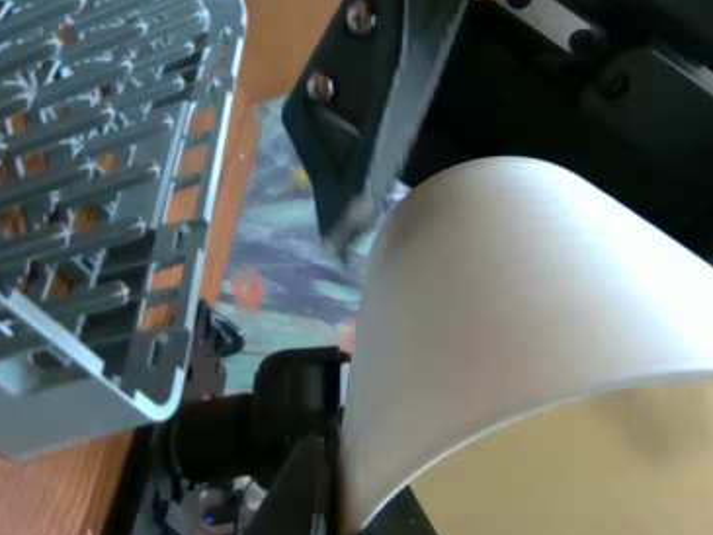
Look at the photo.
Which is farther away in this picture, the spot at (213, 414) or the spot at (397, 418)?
The more distant is the spot at (213, 414).

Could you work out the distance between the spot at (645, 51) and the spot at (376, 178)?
I get 3.3 inches.

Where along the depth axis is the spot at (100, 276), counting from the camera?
Close to 18.1 inches.

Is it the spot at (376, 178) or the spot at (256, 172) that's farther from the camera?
the spot at (256, 172)

